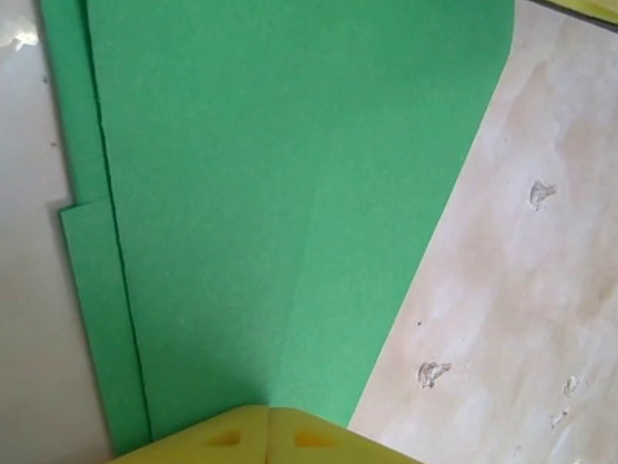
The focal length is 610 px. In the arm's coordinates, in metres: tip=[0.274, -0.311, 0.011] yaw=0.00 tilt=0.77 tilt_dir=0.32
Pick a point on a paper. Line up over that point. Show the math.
Paper: at (272, 150)
Spot straight below the gripper: (257, 433)
Gap right in the image ≈ 0.002 m
Gap up in the image ≈ 0.045 m
Image right, in the arm's axes = (cos(yaw), sin(yaw)) = (cos(0.00), sin(0.00)) = (1.000, 0.000)
Image up, in the arm's axes = (-sin(yaw), cos(yaw)) = (0.000, 1.000)
Move = gap right × image right + gap up × image up = 0.002 × (1.000, 0.000) + 0.045 × (0.000, 1.000) = (0.002, 0.045) m
Target = tip + move = (0.274, -0.311) + (0.002, 0.045) = (0.276, -0.266) m
Distance to move = √(0.002² + 0.045²) = 0.045 m
Lined up before the move (within 0.02 m)? 0.045 ≥ 0.02, so no
